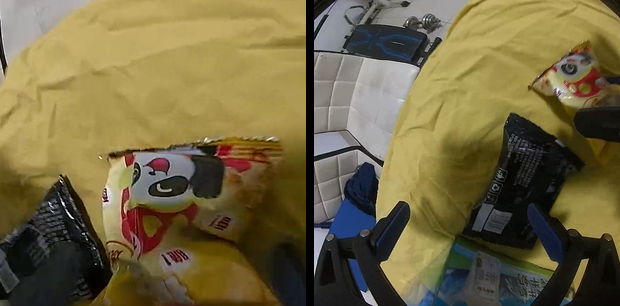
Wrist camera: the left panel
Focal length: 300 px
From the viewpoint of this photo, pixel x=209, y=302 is 87 mm away.
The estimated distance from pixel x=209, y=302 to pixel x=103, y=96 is 105 mm.
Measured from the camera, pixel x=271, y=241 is 110 mm away.
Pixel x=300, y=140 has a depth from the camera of 105 mm.
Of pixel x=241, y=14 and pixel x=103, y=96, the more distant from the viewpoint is pixel x=103, y=96.
